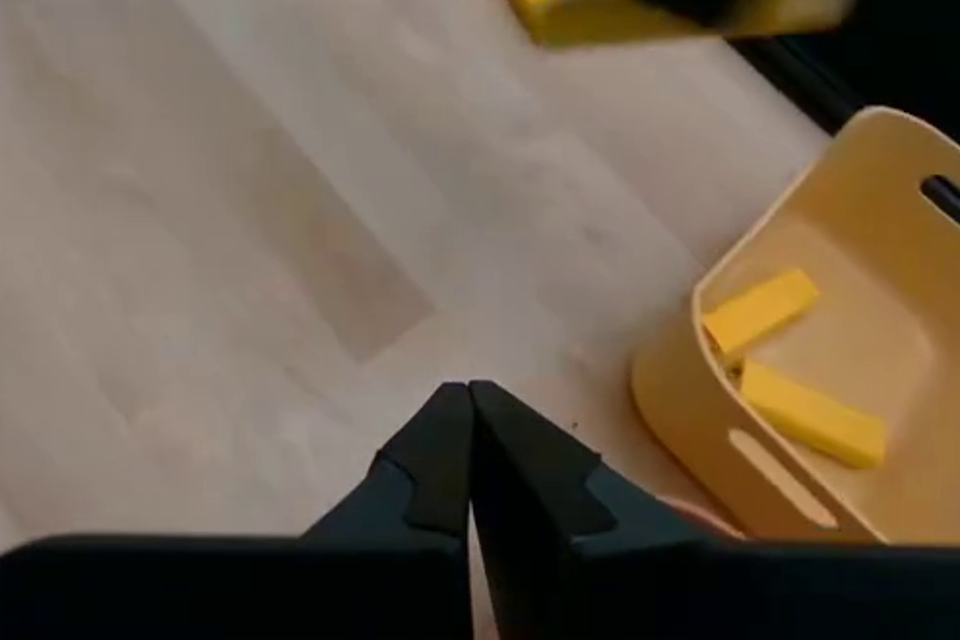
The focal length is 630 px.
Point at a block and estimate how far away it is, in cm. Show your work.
Location: (844, 433)
Edge pixels: (739, 384), (885, 452)
Size in pixels = √((885 − 739)² + (452 − 384)²) = 161 px
Actual size ≈ 7.5 cm
Distance from the camera = focal length × actual size ÷ size in pixels = 630 × 7.5 ÷ 161 = 29.3 cm
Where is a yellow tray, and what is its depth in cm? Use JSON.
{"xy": [908, 340], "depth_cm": 34.0}
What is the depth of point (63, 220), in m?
0.282
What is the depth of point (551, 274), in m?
0.319
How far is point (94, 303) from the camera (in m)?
0.269
